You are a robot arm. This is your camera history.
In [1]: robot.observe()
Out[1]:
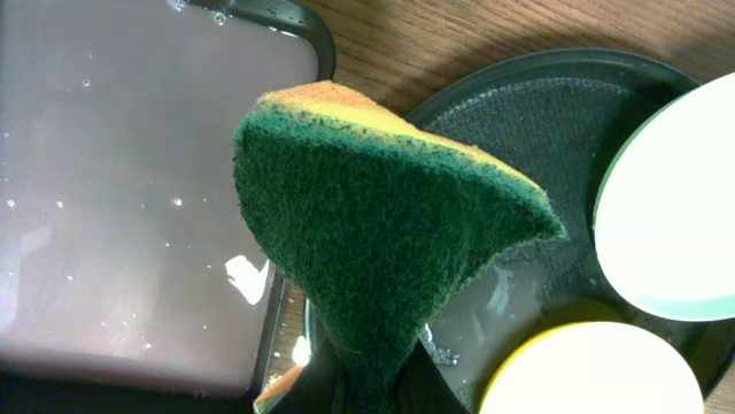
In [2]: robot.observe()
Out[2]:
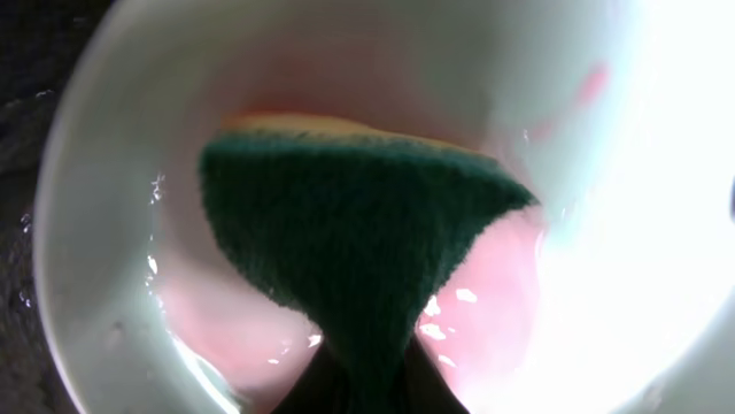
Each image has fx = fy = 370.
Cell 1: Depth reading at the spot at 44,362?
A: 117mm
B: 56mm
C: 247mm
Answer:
C: 247mm
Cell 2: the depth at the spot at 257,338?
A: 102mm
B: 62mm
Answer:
A: 102mm
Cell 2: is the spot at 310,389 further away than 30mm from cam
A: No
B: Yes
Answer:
B: Yes
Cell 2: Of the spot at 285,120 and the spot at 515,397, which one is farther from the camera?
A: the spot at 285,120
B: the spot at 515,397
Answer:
B: the spot at 515,397
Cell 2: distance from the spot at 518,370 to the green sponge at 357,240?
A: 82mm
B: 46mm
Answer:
A: 82mm
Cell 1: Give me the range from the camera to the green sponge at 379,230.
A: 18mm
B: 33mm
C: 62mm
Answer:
C: 62mm
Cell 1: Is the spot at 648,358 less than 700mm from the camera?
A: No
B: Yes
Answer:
B: Yes
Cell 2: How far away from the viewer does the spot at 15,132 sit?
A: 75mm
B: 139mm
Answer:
A: 75mm
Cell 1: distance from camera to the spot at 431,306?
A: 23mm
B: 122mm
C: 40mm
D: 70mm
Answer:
D: 70mm
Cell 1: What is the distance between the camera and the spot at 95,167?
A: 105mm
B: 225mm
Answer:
B: 225mm
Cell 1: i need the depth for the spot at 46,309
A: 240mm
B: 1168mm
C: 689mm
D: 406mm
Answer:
A: 240mm
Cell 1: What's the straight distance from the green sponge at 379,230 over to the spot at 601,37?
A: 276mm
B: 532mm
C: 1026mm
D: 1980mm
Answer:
A: 276mm
